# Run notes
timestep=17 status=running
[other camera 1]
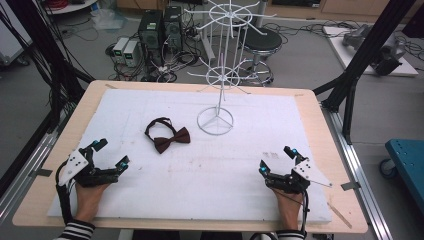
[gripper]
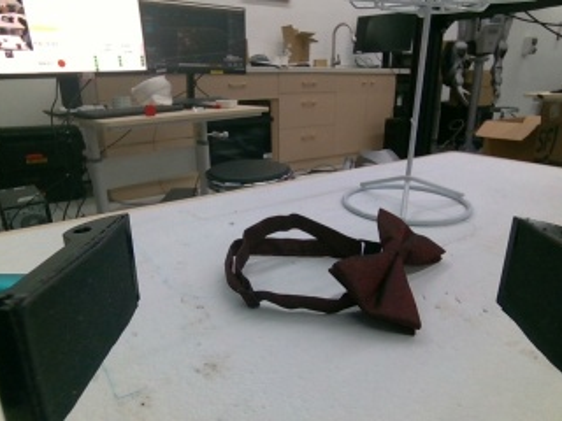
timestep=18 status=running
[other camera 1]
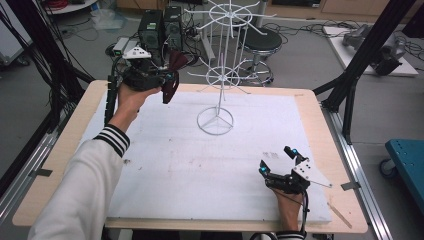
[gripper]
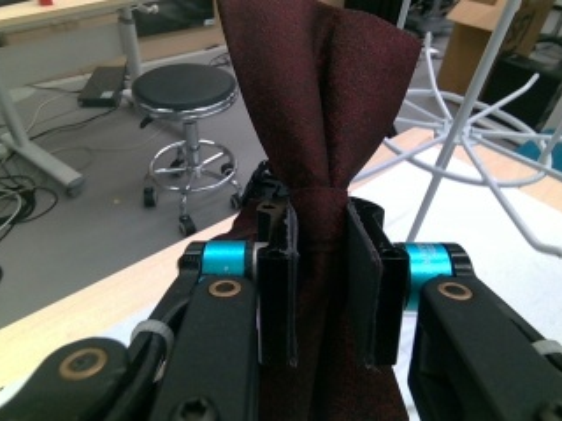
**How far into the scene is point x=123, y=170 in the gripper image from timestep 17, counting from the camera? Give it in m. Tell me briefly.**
Roughly 1.78 m from the viewpoint.

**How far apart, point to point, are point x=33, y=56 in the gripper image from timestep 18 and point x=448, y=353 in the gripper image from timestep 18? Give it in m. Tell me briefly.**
Close to 1.76 m.

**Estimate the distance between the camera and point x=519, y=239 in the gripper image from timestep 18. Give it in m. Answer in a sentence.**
Its depth is about 0.45 m.

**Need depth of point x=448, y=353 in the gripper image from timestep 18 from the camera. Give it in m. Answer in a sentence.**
It's 0.06 m away.

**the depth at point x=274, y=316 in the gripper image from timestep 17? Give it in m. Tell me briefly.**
Estimated at 0.22 m.

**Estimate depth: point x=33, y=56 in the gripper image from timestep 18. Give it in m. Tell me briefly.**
Roughly 1.41 m from the viewpoint.

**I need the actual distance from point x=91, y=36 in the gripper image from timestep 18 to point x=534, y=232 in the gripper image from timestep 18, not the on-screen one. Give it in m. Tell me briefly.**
Just about 1.72 m.

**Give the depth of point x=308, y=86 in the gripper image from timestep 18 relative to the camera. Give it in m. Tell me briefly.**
Around 0.08 m.

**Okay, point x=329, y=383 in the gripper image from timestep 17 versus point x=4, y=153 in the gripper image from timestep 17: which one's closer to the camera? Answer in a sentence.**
The closer one is point x=329, y=383 in the gripper image from timestep 17.

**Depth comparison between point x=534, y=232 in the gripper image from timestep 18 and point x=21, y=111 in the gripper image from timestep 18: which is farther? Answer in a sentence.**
The more distant is point x=21, y=111 in the gripper image from timestep 18.

